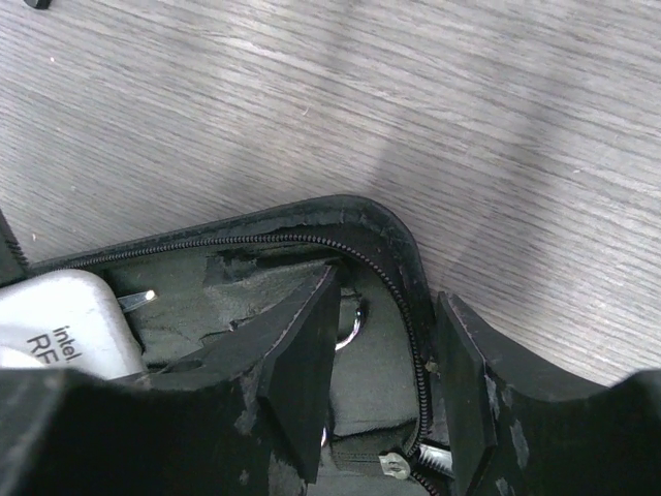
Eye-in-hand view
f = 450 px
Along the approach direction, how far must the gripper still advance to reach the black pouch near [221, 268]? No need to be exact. The black pouch near [221, 268]: 2 cm.
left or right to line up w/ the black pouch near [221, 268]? Left, as far as I can tell.
